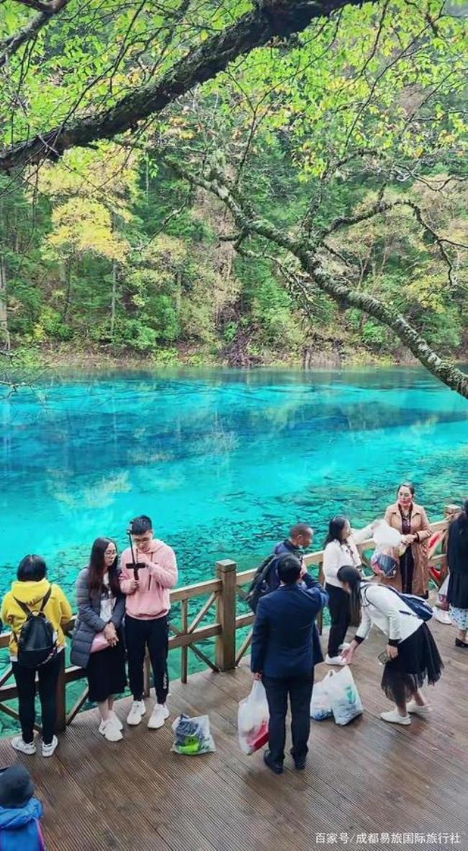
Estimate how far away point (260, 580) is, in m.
3.613
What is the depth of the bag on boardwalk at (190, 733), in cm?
344.3
